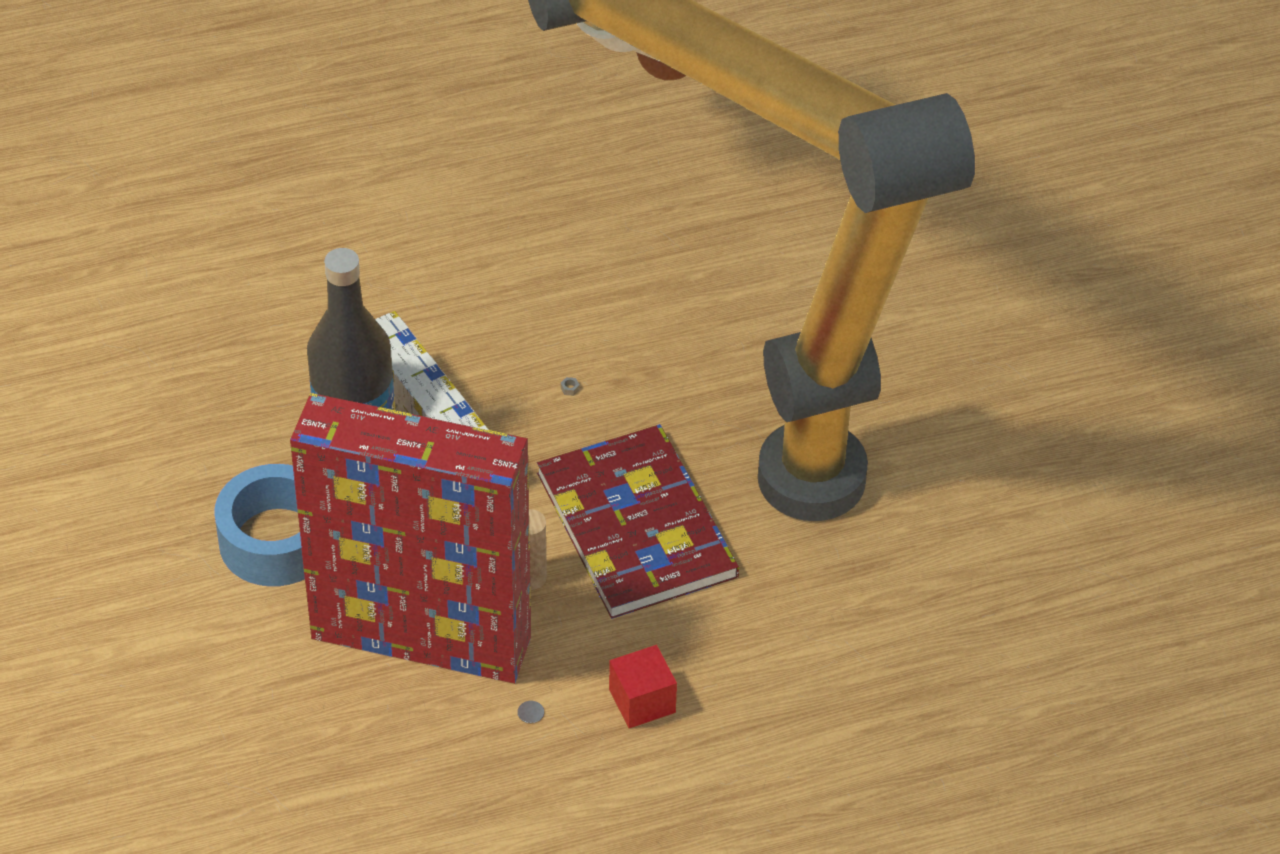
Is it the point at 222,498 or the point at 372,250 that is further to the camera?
the point at 372,250

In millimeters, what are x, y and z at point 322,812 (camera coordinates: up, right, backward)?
(-336, -276, -2715)

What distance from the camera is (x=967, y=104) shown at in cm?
330.2

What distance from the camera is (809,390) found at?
2.801 metres

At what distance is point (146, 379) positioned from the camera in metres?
3.034

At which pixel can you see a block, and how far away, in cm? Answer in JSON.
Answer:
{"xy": [642, 686], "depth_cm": 275.1}

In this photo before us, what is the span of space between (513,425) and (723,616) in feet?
0.989

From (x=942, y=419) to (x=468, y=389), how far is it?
46.1 cm

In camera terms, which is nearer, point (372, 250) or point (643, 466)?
point (643, 466)

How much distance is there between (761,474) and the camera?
293.3 centimetres

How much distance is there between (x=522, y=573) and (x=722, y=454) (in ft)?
1.081

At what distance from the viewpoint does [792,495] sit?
2.911 m

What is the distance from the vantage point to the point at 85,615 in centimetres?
284.8

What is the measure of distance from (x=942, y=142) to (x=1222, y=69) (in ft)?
3.269

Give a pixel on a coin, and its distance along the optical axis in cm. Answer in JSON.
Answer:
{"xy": [530, 712], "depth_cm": 278.4}

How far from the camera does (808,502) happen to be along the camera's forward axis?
290.8 cm

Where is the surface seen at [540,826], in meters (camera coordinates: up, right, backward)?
(-0.347, -0.086, -2.709)

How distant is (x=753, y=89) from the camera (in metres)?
2.589

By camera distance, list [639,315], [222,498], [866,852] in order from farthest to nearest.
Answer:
[639,315] → [222,498] → [866,852]
